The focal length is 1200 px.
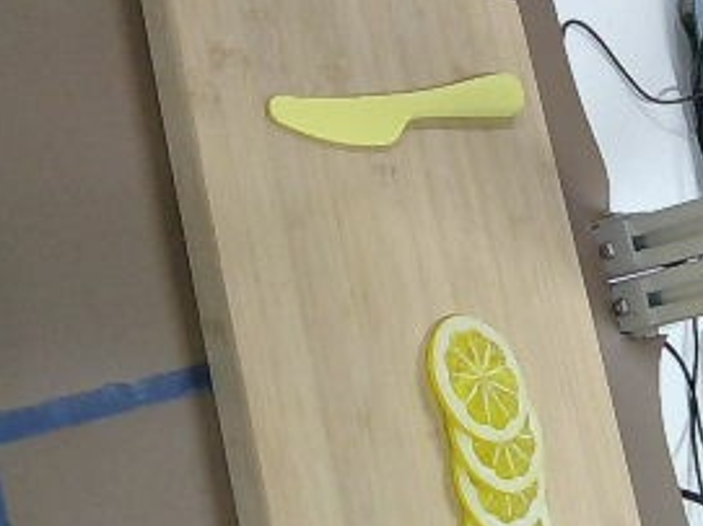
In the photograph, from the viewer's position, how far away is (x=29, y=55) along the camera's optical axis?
438 mm

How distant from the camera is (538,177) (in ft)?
2.014

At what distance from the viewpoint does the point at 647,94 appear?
3.187 ft

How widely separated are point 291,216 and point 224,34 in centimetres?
7.6

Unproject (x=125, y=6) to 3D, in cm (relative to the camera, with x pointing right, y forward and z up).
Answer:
(-8.5, 47.3, 9.9)

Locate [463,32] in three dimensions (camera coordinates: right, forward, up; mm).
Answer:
(55, 595, 116)

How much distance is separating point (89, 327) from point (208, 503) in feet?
0.252

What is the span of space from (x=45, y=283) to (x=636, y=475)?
35.1 centimetres

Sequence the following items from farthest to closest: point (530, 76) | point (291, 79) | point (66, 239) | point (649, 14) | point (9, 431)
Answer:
point (649, 14)
point (530, 76)
point (291, 79)
point (66, 239)
point (9, 431)

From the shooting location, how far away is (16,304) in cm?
41.4

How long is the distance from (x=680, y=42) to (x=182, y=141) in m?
0.698

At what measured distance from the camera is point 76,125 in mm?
445

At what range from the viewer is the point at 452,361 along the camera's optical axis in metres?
0.524

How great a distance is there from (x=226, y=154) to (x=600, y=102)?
519mm

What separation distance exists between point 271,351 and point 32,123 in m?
0.117

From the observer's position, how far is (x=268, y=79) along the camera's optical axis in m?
0.492

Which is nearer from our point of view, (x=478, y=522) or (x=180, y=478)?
(x=180, y=478)

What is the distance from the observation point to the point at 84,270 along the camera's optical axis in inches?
17.11

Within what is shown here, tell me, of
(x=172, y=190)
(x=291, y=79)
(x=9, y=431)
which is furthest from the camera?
(x=291, y=79)

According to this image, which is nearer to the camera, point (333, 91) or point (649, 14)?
point (333, 91)

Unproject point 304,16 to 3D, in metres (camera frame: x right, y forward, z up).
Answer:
(-0.020, 0.516, 0.105)

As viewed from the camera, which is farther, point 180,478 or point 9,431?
point 180,478

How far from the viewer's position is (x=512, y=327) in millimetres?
569
